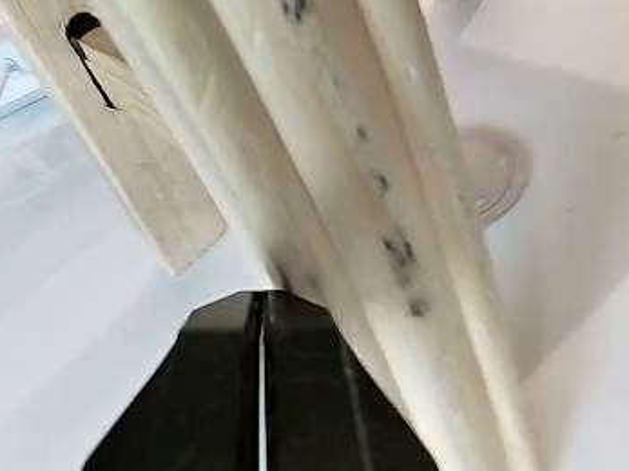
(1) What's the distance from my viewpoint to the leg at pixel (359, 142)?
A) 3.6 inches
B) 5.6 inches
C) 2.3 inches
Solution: A
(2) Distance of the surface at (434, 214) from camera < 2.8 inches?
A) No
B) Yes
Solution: A
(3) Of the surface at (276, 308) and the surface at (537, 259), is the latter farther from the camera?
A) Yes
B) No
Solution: A
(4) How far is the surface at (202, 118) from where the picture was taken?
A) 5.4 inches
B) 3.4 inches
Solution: B
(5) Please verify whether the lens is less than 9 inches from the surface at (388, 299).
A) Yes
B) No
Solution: A
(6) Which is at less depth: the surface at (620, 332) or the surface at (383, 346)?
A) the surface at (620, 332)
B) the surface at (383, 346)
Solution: B
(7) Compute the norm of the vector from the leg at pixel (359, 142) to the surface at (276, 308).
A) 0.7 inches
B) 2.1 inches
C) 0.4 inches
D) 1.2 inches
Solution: D
